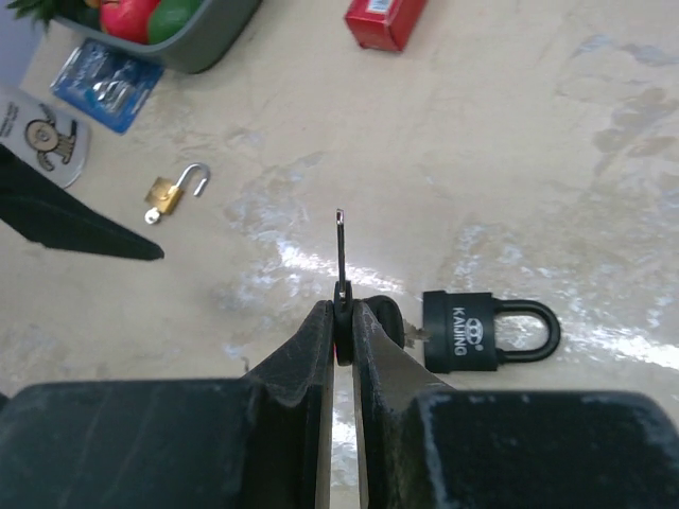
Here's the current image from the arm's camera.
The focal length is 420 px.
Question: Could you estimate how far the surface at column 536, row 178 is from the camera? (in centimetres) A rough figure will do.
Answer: Approximately 31 cm

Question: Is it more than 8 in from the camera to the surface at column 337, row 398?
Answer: Yes

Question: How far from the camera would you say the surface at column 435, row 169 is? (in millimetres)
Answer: Approximately 343 mm

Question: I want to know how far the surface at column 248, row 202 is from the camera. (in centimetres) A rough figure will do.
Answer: Approximately 41 cm

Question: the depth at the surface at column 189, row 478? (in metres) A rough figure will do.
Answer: Approximately 0.03 m

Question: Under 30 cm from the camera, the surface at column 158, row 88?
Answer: No

